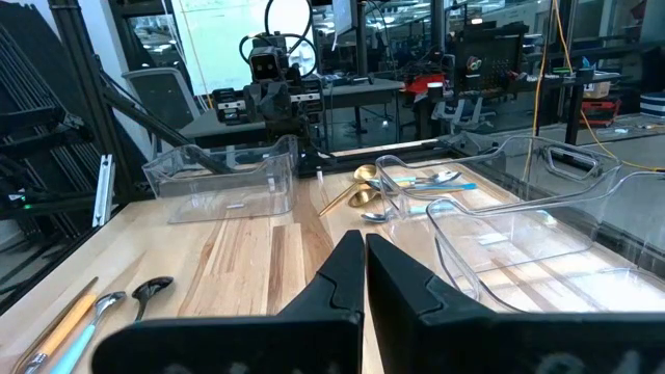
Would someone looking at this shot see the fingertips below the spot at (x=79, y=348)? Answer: No.
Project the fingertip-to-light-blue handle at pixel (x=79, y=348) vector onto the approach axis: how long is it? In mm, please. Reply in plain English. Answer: 153 mm along the approach axis.
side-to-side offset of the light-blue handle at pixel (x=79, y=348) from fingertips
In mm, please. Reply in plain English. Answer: I'd say 267 mm left.
